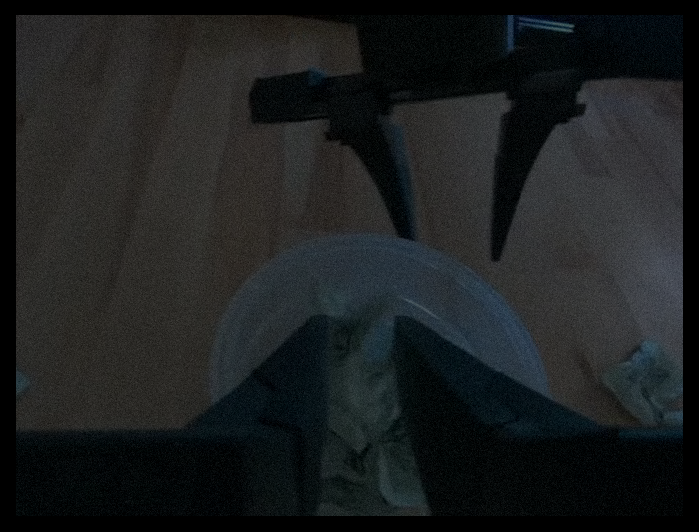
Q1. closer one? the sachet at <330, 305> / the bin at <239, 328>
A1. Pretty sure it's the bin.

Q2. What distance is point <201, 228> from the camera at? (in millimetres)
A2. About 268 mm.

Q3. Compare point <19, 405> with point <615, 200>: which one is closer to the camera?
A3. Point <19, 405> is in front.

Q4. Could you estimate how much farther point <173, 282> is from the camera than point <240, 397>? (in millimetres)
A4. About 175 mm further away.

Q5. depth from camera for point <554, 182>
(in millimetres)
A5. Roughly 356 mm from the viewpoint.

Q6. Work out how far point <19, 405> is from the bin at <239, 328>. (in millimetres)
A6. Looks like 128 mm.

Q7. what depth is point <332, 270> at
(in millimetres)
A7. 170 mm from the camera.

